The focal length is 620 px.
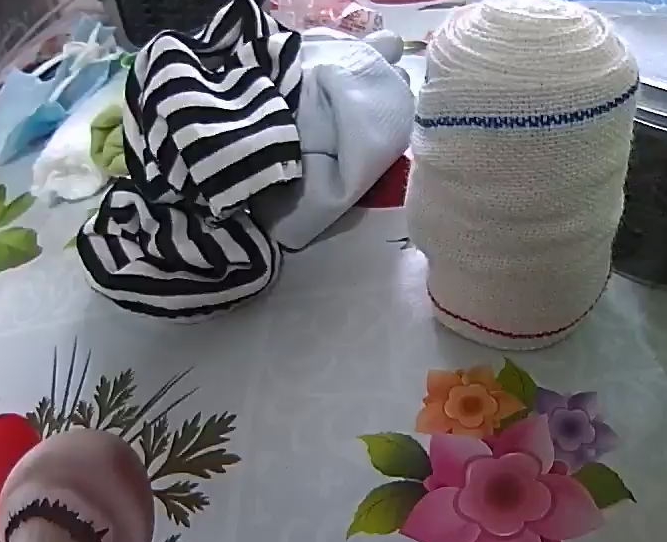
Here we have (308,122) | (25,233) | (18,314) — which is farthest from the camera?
(25,233)

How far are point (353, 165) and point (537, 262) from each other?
0.073 m

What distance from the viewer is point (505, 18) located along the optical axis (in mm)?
106

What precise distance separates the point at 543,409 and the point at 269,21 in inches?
5.96

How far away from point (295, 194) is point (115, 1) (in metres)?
0.262

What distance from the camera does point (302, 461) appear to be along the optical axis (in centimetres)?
13.3

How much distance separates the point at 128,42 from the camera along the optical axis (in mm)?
364

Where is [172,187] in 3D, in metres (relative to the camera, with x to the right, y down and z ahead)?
(-0.045, -0.024, 0.167)

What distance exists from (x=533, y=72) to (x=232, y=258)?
9.5 cm

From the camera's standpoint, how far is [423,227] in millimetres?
135

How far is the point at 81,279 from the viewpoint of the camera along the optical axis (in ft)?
0.691

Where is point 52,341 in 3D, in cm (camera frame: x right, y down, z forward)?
(-9.4, 1.8, 18.8)

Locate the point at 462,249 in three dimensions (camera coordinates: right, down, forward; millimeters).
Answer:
(27, -5, 129)

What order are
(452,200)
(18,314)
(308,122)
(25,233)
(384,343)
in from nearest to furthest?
(452,200) < (384,343) < (308,122) < (18,314) < (25,233)

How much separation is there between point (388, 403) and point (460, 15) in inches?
3.42

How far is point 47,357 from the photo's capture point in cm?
18.3

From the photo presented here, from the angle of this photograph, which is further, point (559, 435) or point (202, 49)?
point (202, 49)

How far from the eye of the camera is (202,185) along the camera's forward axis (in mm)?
159

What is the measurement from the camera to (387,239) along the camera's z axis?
0.187 m

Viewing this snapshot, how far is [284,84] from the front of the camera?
181mm

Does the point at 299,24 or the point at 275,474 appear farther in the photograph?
the point at 299,24

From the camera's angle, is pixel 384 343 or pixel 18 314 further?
pixel 18 314
